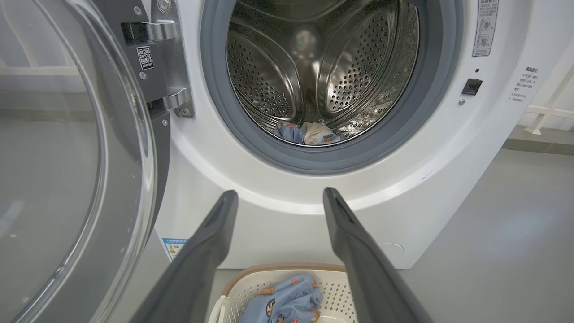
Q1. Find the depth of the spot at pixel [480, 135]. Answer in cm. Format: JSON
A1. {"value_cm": 30.3}

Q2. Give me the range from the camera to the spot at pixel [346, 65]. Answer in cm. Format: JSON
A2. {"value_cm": 53.1}

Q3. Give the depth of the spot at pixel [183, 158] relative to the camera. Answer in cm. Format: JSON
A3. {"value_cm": 29.5}

